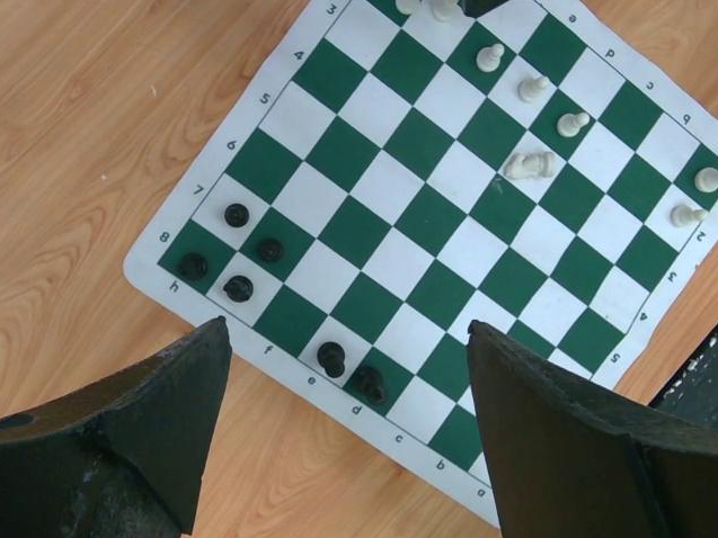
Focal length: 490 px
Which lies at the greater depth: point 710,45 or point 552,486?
point 710,45
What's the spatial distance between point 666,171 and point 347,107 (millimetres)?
237 millimeters
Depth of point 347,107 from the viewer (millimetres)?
326 millimeters
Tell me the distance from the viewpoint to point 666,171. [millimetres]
357 millimeters
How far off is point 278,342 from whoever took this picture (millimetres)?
328 millimeters
